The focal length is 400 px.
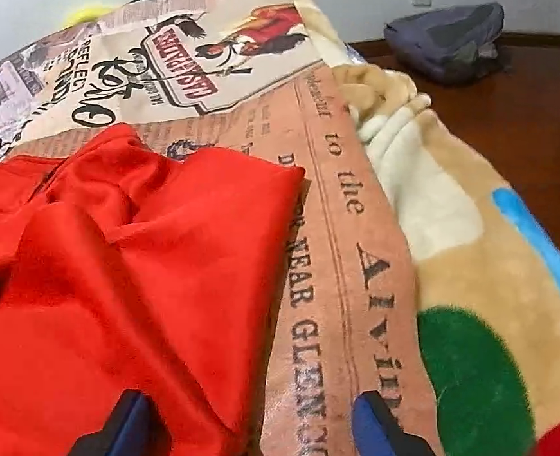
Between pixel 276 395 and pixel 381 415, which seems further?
pixel 276 395

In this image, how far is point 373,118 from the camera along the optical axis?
281 millimetres

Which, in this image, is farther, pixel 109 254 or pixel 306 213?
pixel 306 213

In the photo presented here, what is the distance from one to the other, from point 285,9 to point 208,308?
581 millimetres

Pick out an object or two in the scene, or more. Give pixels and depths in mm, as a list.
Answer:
- newspaper-print blanket (324, 287): 145 mm
- backpack (445, 39): 1148 mm

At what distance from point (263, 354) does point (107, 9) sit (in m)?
1.50

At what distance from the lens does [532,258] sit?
18.1cm

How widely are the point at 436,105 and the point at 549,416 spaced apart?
1.24 m

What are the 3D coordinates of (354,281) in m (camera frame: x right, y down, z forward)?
(0.029, 0.020, 0.149)

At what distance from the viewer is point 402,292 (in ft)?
0.50

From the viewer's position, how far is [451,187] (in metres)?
0.23

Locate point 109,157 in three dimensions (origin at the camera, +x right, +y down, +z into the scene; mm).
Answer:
(-127, -58, 280)

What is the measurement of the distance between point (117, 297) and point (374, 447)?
0.326ft

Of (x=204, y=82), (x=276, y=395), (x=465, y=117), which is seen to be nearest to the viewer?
(x=276, y=395)

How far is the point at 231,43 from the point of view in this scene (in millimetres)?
527

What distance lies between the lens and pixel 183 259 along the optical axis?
157 mm

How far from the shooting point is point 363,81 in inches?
13.27

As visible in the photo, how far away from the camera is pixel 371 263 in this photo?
0.16 metres
